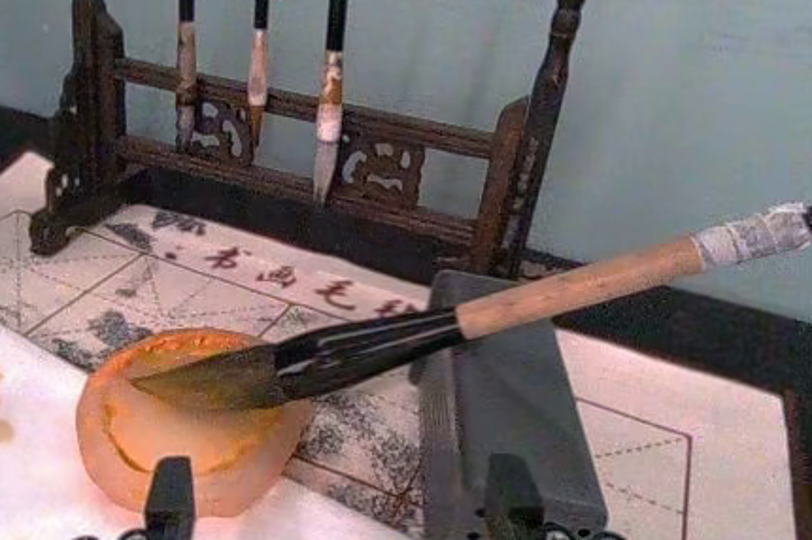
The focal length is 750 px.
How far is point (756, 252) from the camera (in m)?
0.23
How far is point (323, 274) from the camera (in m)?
0.43
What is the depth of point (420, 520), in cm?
28.1
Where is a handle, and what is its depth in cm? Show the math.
Position in the image: (778, 229)
Endpoints: (457, 319), (806, 222)
Apparent size = √((806 - 457)² + (319 - 222)²) = 362 px
Real size ≈ 11.2 cm
Distance from the camera = focal length × real size / apparent size = 750 × 11.2 / 362 = 23.2 cm
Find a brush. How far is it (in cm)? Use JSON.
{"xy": [321, 361], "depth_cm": 28.6}
